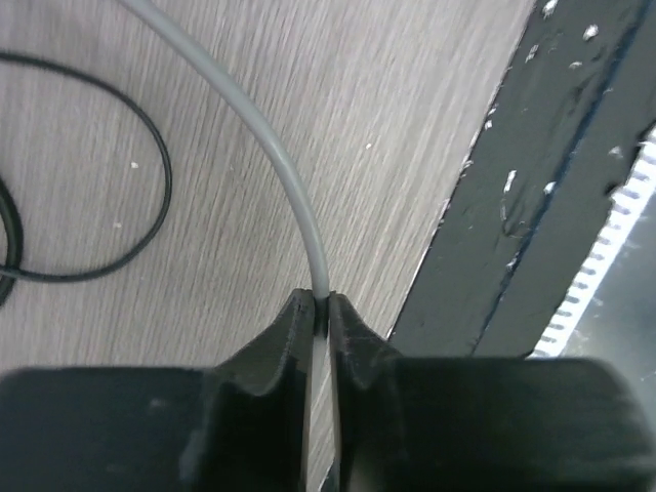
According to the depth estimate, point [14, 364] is 0.23 m from the camera.
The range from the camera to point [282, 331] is 0.10 m.
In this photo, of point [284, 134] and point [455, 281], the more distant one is point [455, 281].
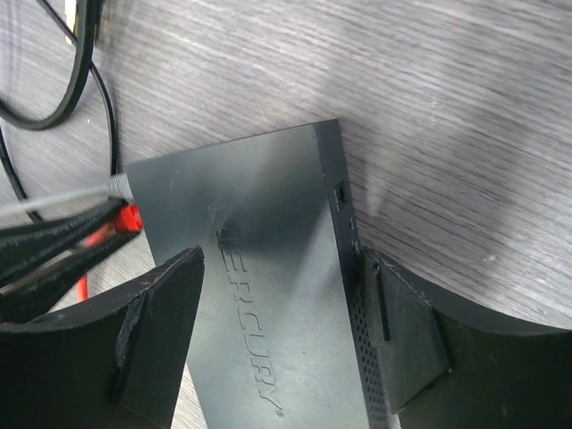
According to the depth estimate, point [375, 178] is 0.14 m from the camera.
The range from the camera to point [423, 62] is 0.12 m.
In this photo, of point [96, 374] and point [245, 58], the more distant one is point [245, 58].
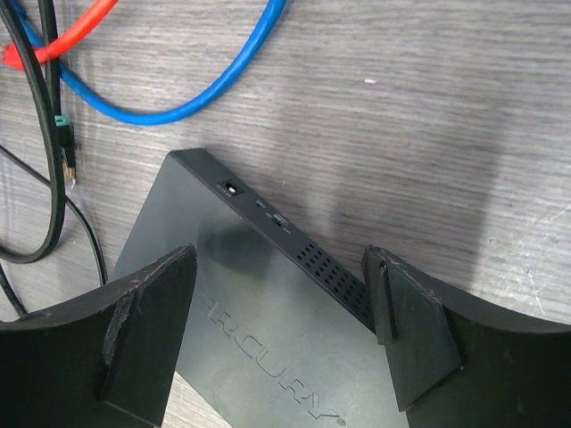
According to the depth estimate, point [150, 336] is 0.10 m from the camera.
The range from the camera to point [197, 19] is 0.16 m.
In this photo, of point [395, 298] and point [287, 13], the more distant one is point [287, 13].
